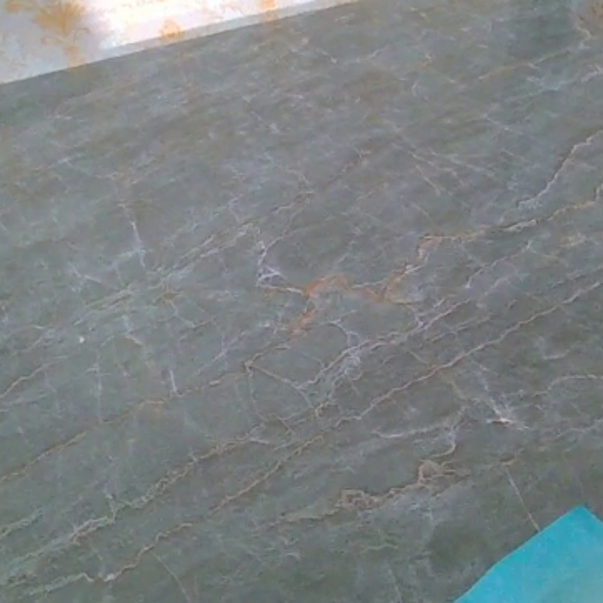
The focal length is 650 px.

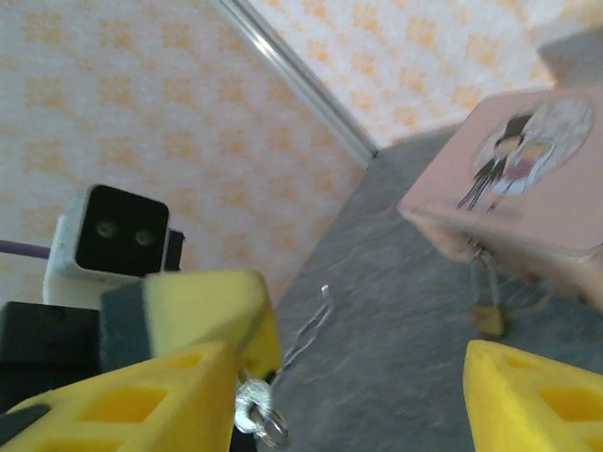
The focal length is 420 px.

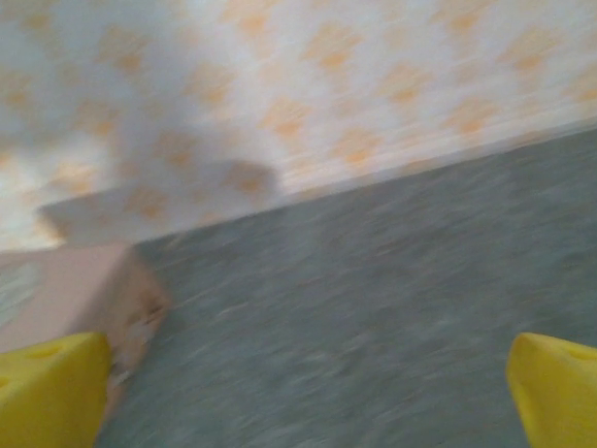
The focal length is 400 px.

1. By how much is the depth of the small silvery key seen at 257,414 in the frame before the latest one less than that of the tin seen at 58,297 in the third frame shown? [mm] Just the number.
184
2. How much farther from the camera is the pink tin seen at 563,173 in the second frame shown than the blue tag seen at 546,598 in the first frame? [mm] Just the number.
180
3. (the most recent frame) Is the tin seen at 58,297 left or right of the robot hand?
left
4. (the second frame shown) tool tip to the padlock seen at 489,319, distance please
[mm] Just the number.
309
